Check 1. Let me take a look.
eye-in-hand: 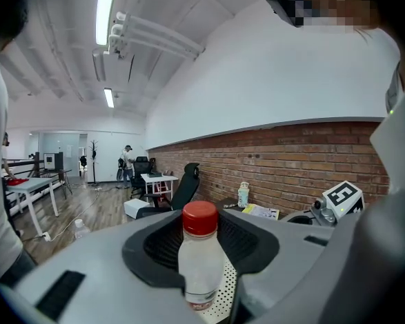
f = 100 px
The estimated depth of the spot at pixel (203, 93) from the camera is 1.19 metres.
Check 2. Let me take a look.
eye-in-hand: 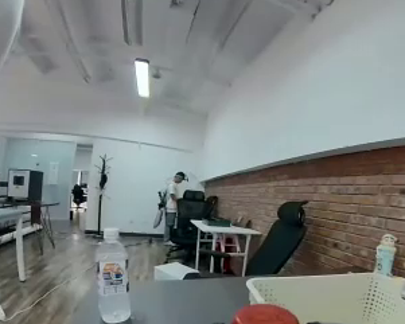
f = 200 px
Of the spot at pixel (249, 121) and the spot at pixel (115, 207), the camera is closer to the spot at pixel (249, 121).
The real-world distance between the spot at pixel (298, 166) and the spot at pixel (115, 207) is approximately 4.16 metres.
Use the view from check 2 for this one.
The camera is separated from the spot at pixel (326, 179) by 1.22 metres.
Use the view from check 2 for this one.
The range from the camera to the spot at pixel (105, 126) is 4.82 metres.
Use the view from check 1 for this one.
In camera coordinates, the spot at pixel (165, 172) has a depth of 2.17 metres.
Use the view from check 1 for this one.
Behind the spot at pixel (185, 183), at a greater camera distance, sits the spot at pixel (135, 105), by 2.13 metres.
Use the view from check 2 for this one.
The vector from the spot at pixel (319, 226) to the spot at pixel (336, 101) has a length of 0.84 metres.
